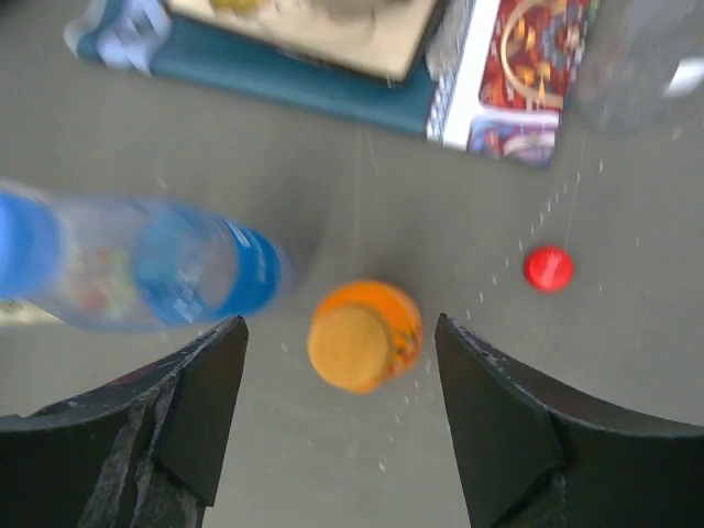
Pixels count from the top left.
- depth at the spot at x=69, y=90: 37 cm.
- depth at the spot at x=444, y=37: 31 cm.
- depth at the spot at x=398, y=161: 32 cm.
